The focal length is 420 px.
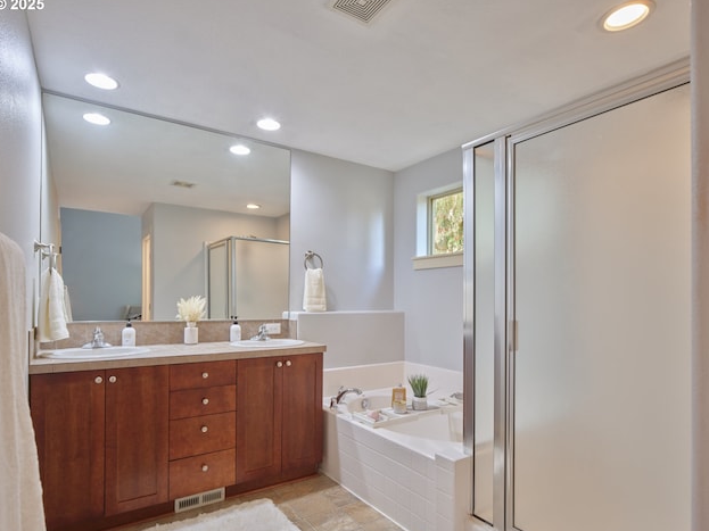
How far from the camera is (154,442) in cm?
226

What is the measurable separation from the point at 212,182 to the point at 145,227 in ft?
1.92

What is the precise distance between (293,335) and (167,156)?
1601mm

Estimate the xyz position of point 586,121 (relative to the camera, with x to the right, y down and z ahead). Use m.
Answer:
(0.86, -0.54, 1.57)

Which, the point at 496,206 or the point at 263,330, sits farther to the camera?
the point at 263,330

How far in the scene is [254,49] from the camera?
2045mm

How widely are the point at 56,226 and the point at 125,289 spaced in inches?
21.1

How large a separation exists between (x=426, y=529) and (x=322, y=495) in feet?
2.42

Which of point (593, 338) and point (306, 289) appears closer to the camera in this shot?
point (593, 338)

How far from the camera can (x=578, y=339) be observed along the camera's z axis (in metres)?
1.55

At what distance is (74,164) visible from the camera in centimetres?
268

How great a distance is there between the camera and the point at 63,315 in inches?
87.8

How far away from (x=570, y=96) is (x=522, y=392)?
182 centimetres

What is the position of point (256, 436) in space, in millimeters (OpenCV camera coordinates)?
(-598, 1044, 2580)

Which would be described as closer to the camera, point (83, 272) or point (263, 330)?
point (83, 272)

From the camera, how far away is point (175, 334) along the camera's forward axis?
2884 millimetres

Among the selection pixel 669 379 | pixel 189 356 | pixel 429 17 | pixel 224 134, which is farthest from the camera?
pixel 224 134

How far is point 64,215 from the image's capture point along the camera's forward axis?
262cm

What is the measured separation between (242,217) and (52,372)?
161 cm

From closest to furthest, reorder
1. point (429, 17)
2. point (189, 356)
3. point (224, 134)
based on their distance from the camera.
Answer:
1. point (429, 17)
2. point (189, 356)
3. point (224, 134)

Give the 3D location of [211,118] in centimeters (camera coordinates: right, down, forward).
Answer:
(-96, -99, 284)

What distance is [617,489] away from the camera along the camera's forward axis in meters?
1.42

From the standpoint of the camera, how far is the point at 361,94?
8.26ft
